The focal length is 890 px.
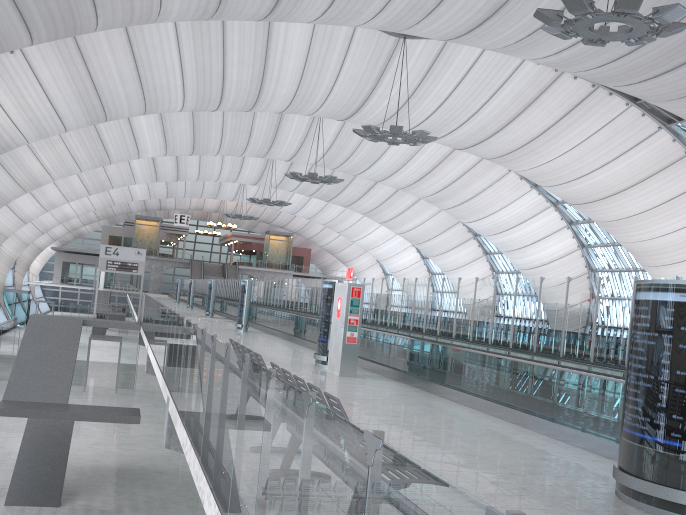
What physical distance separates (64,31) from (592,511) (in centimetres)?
2724

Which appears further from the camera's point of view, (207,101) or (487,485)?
(207,101)

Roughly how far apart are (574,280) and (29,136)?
37.6 m

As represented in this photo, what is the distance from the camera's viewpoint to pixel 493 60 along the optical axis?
1737 inches

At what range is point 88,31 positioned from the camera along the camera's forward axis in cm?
3109

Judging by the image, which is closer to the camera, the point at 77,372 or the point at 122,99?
the point at 122,99

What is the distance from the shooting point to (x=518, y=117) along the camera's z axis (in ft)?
157

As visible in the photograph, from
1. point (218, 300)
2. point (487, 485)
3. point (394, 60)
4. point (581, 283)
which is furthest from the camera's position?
point (218, 300)

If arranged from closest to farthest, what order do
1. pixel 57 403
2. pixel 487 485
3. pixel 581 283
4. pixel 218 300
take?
1. pixel 487 485
2. pixel 581 283
3. pixel 57 403
4. pixel 218 300

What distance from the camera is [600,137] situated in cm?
4800

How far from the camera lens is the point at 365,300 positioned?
26257 mm

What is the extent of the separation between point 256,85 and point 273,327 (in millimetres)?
17775

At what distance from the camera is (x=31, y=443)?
89.6ft

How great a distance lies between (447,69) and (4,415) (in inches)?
1163

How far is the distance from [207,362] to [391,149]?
5803cm

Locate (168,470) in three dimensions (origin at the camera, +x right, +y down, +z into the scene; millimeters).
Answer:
(-6045, 7385, 30609)

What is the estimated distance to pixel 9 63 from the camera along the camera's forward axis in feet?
131

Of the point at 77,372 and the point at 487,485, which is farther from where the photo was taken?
the point at 77,372

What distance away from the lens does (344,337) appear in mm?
17118

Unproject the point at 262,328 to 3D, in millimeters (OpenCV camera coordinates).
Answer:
(-3088, 2735, 34063)

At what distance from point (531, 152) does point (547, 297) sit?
1459 inches

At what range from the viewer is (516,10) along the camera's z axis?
3094cm

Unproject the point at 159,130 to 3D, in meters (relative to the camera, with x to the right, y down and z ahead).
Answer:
(-12.57, -8.68, 61.57)
